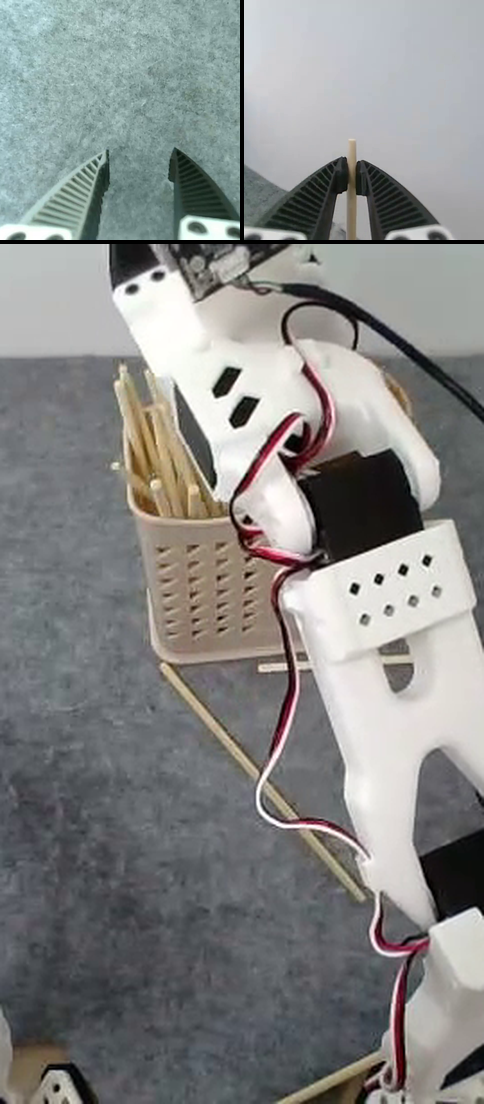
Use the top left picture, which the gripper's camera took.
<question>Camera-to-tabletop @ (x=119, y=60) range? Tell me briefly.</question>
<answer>0.15 m.</answer>
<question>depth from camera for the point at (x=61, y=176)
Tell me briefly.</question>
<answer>It's 0.14 m away.</answer>
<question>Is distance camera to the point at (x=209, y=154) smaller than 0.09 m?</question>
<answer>no</answer>
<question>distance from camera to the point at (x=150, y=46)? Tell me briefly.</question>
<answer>That's 0.16 m.</answer>
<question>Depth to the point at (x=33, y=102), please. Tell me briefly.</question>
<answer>Approximately 0.14 m.</answer>
